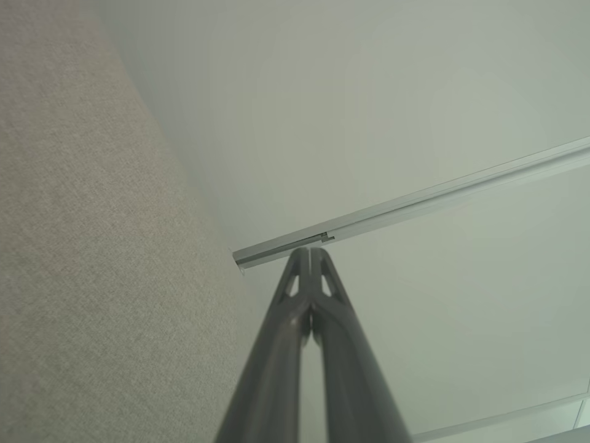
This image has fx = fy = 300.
camera range to the metal rail at (475,181): 0.639m
camera range to the surface at (509,22): 0.518m
camera range to the surface at (131,47): 0.584m
camera range to the surface at (539,183): 0.634m
